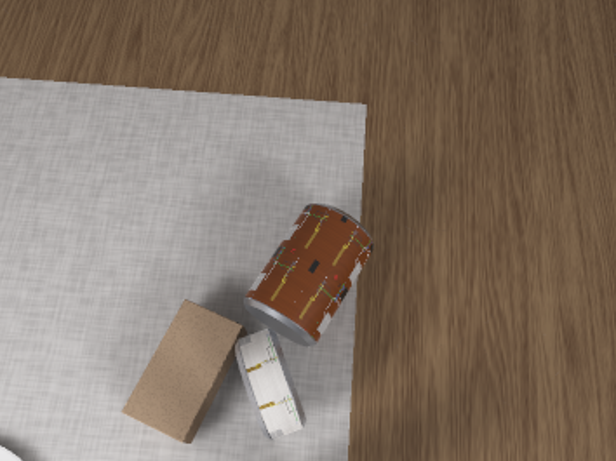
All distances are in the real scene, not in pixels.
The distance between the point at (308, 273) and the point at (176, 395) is 0.15 m.
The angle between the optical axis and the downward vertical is 23°.
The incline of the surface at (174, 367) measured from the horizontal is 0°.
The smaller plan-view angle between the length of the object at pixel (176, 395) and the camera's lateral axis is 65°.
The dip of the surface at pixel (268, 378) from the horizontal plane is 3°.
